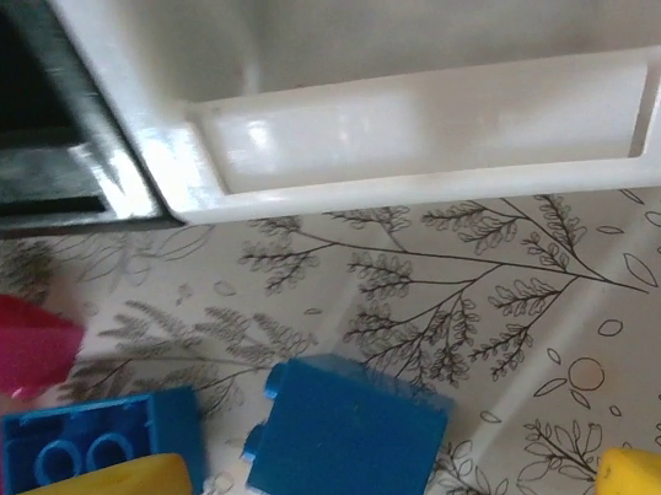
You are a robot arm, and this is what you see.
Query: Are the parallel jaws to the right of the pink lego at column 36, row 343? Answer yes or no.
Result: Yes
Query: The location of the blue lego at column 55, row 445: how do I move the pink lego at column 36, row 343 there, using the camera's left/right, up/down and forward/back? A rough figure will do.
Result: Right by 0.01 metres, down by 0.03 metres and back by 0.01 metres
